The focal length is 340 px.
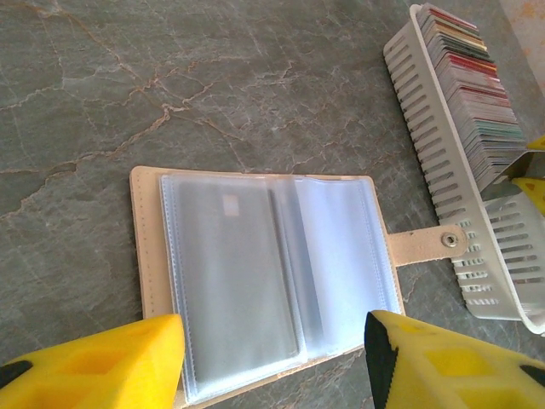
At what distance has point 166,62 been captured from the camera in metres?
0.182

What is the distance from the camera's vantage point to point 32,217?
0.420 ft

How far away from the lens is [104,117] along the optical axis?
0.507 feet

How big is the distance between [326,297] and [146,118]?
131mm

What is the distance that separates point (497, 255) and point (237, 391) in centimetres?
19.6

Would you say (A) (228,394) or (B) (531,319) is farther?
(B) (531,319)

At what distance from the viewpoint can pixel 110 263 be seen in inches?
5.41

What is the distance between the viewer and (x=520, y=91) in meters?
0.498

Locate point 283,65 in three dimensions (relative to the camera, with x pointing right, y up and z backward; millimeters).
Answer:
(10, 97, -232)

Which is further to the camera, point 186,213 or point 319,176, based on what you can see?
point 319,176

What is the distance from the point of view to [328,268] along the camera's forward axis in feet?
0.608

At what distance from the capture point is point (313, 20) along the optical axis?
0.268 meters

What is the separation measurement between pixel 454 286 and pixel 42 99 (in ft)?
0.946

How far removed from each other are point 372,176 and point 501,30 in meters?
0.510

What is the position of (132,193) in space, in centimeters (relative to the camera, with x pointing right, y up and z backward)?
(-5.9, 0.5, -14.5)

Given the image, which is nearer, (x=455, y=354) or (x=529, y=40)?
(x=455, y=354)

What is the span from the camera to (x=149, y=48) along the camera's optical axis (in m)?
0.179
